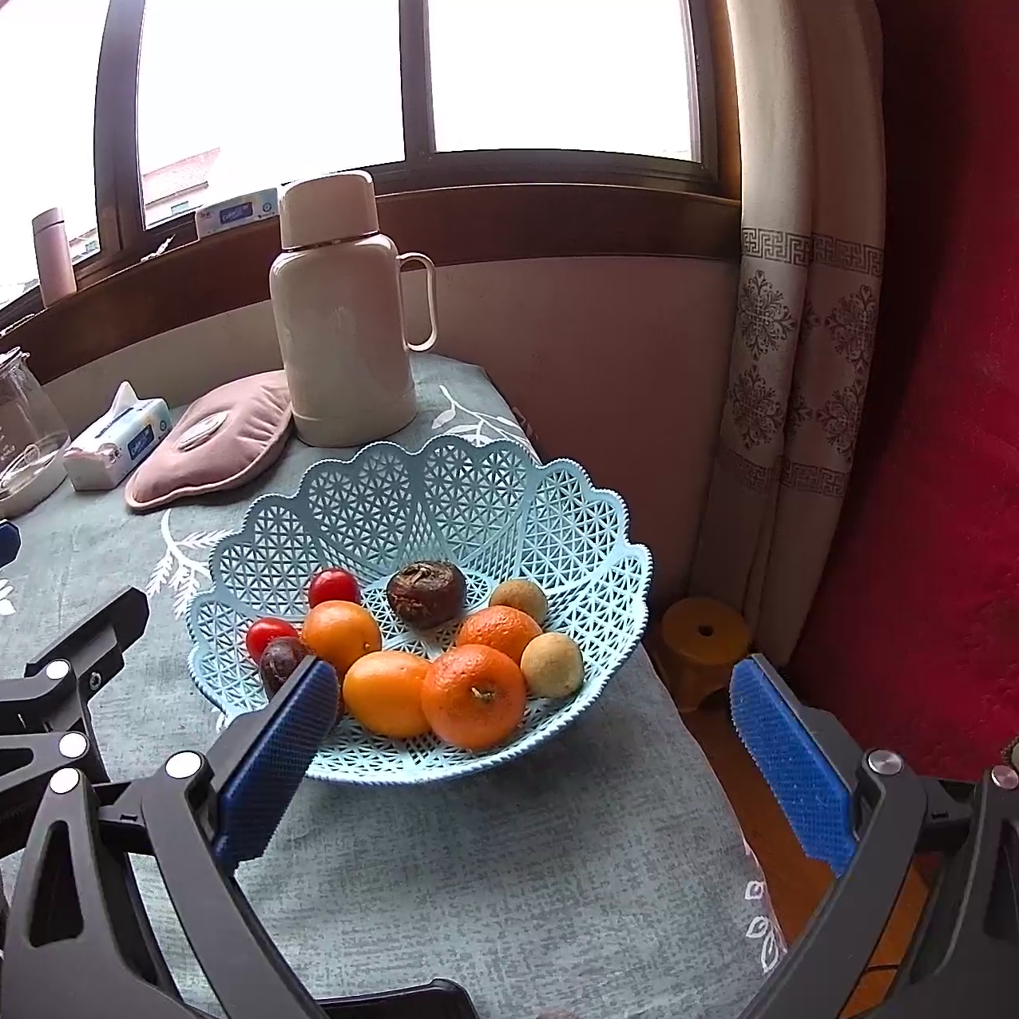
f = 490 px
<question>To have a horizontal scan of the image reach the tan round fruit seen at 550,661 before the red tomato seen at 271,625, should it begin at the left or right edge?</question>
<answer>Right</answer>
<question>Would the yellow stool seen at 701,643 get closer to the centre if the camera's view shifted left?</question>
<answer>No</answer>
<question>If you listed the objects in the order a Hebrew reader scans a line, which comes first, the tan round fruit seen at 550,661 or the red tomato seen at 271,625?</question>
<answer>The tan round fruit</answer>
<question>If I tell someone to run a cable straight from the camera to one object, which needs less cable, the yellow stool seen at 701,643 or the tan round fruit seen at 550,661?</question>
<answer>The tan round fruit</answer>
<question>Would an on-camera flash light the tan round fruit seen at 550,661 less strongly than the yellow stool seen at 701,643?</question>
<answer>No</answer>
